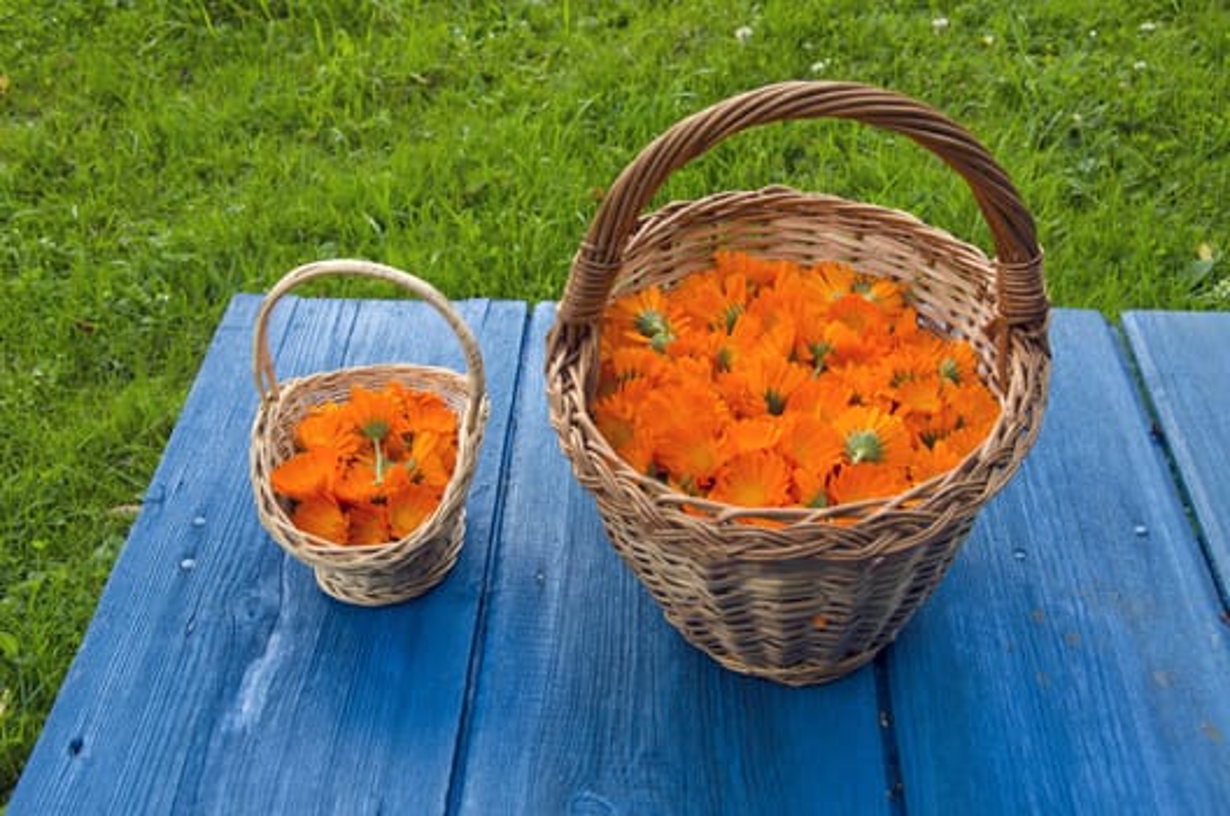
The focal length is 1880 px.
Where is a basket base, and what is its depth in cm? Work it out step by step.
Location: (800, 670)
Edges: (709, 656), (874, 658)
Apparent size = sqrt((874 - 709)**2 + (658 - 656)**2) = 165 px
Real size ~ 8.7 cm
Depth = focal length * real size / apparent size = 1880 * 8.7 / 165 = 99.1 cm
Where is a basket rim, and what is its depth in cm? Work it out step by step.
Location: (790, 516)
Edges: (548, 381), (1037, 409)
Apparent size = sqrt((1037 - 548)**2 + (409 - 381)**2) = 490 px
Real size ~ 23.5 cm
Depth = focal length * real size / apparent size = 1880 * 23.5 / 490 = 90.2 cm
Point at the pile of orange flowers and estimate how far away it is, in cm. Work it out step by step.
Location: (786, 388)
Edges: (604, 369), (995, 406)
Apparent size = sqrt((995 - 604)**2 + (406 - 369)**2) = 393 px
Real size ~ 20.7 cm
Depth = focal length * real size / apparent size = 1880 * 20.7 / 393 = 99.0 cm
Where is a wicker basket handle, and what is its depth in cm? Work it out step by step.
Location: (811, 106)
Edges: (611, 190), (1012, 185)
Apparent size = sqrt((1012 - 611)**2 + (190 - 185)**2) = 401 px
Real size ~ 19.3 cm
Depth = focal length * real size / apparent size = 1880 * 19.3 / 401 = 90.5 cm
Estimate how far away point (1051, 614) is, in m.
1.029
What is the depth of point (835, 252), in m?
1.120
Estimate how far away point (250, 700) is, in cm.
100.1
